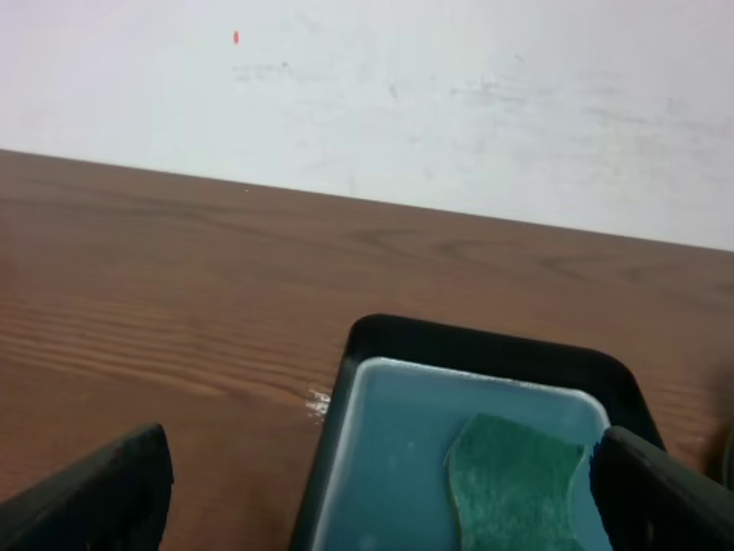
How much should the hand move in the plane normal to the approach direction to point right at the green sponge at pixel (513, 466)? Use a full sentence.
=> To center the green sponge at pixel (513, 466) on the tool axis, the gripper moves 6.9 cm to the right and 13.2 cm down.
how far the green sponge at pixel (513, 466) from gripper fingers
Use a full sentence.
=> From the end effector fingertips to the green sponge at pixel (513, 466) it is 19.2 cm.
